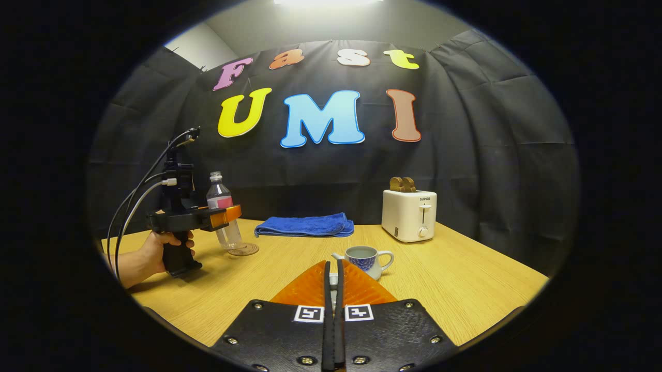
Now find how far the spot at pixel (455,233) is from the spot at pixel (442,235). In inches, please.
2.2 in
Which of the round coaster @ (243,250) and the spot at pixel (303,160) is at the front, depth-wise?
the round coaster @ (243,250)
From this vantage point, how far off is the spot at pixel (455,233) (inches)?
17.3 in
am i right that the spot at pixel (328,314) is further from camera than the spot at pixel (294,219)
no
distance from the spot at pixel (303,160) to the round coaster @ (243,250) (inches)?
17.9 in
